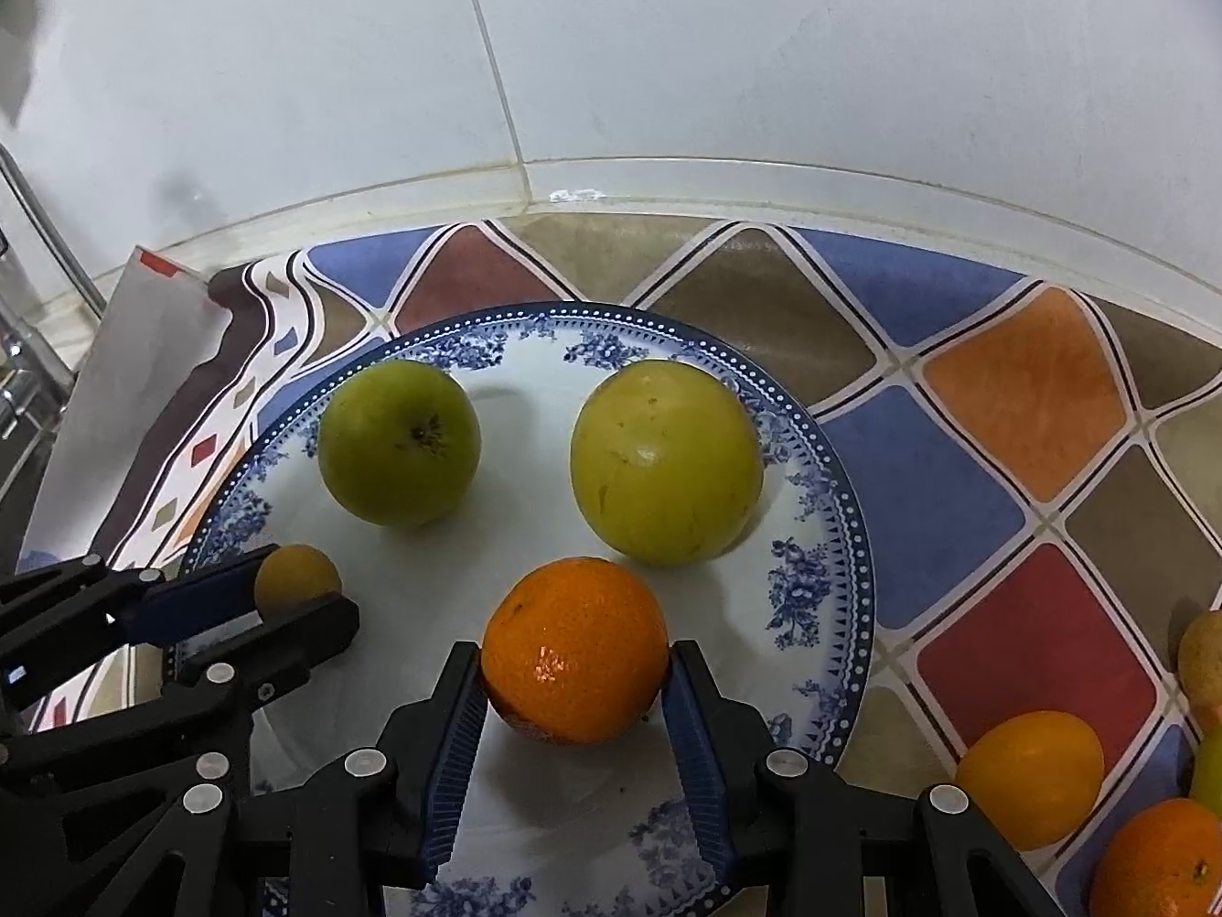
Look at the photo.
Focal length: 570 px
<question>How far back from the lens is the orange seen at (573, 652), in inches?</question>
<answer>3.9 in</answer>
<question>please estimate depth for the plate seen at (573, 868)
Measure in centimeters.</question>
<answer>10.4 cm</answer>
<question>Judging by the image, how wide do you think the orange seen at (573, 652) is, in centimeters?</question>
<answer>3.6 cm</answer>
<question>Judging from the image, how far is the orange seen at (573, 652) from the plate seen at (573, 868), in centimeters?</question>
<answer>5.2 cm</answer>
